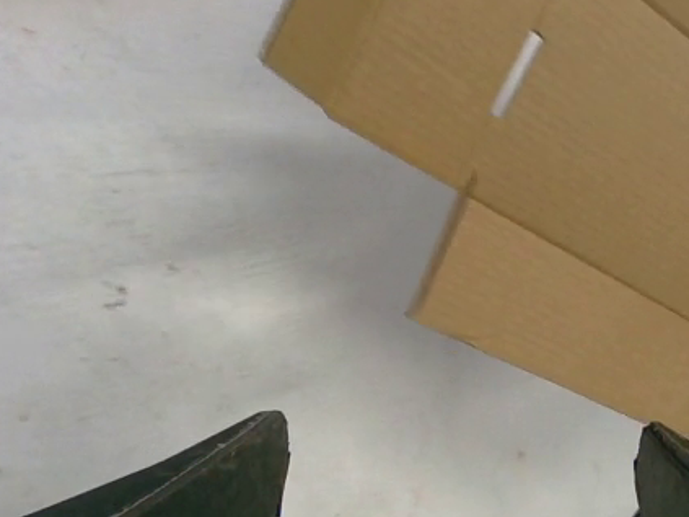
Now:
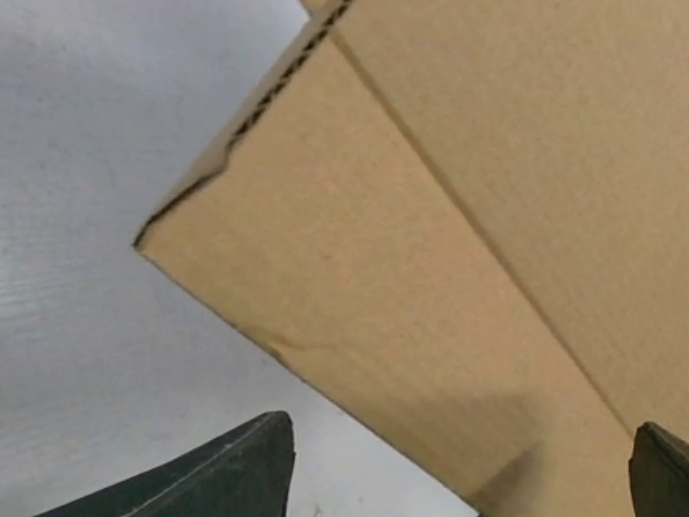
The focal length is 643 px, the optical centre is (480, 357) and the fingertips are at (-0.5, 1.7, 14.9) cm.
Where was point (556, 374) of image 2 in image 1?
[647, 318]
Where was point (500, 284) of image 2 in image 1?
[591, 277]
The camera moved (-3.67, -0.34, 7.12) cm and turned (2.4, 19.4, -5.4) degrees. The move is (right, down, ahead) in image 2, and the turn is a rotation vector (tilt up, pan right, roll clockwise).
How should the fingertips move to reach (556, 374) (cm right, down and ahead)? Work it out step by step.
In image 1: (647, 318)
Lens distortion: small
With the camera's turn undone = (647, 318) rotated by (-2.4, -19.4, 5.4) degrees = (427, 351)
Shift in x = 427 - 556 = -129 px
Pixels from centre = 427 - 480 = -53 px
Depth = (focal length · move right - pixels from centre · move ahead) / shift = (643 · (-3.67) - (-53) · 7.12) / (-129) = (-2359.81 - (-377.36)) / (-129) = -1982.45 / (-129) = 15.4 cm
Right of the camera = (x - centre x) · depth / focal length = (556 - 480) · 15.4 / 643 = 1.8 cm
Down from the camera = (y - centre y) · depth / focal length = (374 - 357) · 15.4 / 643 = 0.4 cm
Offset = (right, down, depth) - fingertips = (1.8, 0.4, 15.4) - (-0.5, 1.7, 14.9) = (2.3, -1.3, 0.5) cm
Between the fingers? maybe
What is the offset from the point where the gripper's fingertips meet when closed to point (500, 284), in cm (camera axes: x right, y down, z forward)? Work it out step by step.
In image 1: (591, 277)
Lens distortion: small
With the camera's turn undone = (591, 277) rotated by (-2.4, -19.4, 5.4) degrees = (377, 305)
Shift in x = 377 - 500 = -123 px
Pixels from centre = 377 - 480 = -103 px
Depth = (focal length · move right - pixels from centre · move ahead) / shift = (643 · (-3.67) - (-103) · 7.12) / (-123) = (-2359.81 - (-733.36)) / (-123) = -1626.45 / (-123) = 13.2 cm
Right of the camera = (x - centre x) · depth / focal length = (500 - 480) · 13.2 / 643 = 0.4 cm
Down from the camera = (y - centre y) · depth / focal length = (284 - 357) · 13.2 / 643 = -1.5 cm
Offset = (right, down, depth) - fingertips = (0.4, -1.5, 13.2) - (-0.5, 1.7, 14.9) = (0.9, -3.2, -1.7) cm
Between the fingers? no
